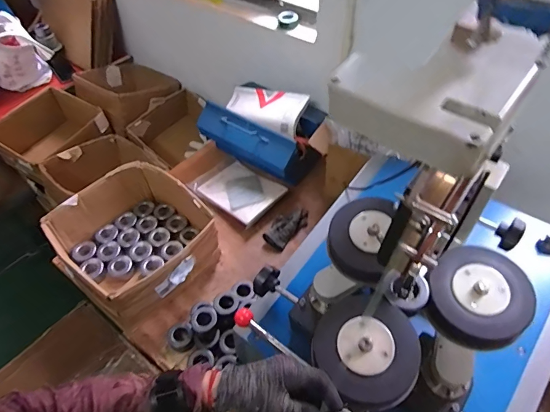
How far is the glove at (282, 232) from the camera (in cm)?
113.0
